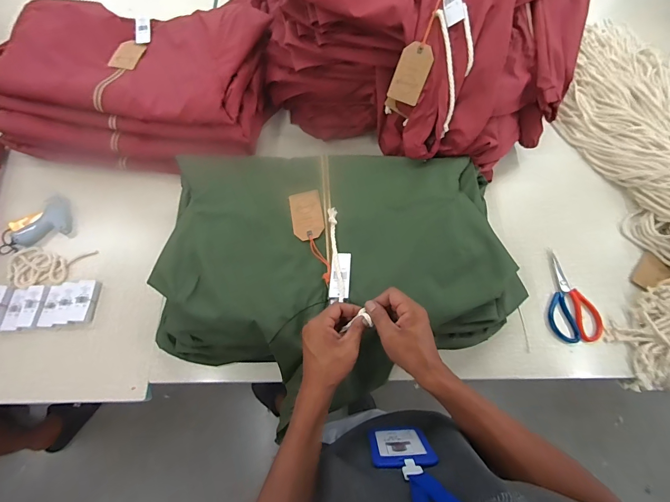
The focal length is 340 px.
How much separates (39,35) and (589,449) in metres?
2.025

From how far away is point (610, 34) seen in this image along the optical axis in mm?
990

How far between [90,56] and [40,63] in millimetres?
92

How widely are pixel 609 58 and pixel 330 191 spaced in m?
0.911

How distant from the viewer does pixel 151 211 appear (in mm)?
801

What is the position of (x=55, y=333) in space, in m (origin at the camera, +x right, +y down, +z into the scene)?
(-0.538, 0.159, 0.658)

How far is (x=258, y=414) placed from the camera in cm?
126.5

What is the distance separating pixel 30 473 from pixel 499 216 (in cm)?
171.7

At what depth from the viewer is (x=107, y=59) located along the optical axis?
755mm

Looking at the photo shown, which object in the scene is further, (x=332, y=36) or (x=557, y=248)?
(x=557, y=248)

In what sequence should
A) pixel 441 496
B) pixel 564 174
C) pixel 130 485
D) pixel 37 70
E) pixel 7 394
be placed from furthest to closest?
1. pixel 130 485
2. pixel 564 174
3. pixel 37 70
4. pixel 7 394
5. pixel 441 496

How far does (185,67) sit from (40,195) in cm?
45.3

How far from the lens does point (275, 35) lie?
0.721m

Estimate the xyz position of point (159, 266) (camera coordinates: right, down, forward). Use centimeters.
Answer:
(-30.3, 2.7, 58.9)

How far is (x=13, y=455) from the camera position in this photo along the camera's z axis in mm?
1152

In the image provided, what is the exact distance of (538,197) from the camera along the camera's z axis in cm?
81.0

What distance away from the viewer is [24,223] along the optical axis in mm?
729

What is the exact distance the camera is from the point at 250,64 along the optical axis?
73.1cm

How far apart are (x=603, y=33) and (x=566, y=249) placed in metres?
0.726

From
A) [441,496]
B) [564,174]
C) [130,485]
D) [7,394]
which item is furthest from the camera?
[130,485]

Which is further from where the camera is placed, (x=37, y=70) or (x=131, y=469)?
(x=131, y=469)

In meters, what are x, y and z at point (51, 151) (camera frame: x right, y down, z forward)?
(-0.672, -0.236, 0.810)

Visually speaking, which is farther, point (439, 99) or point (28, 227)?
point (28, 227)
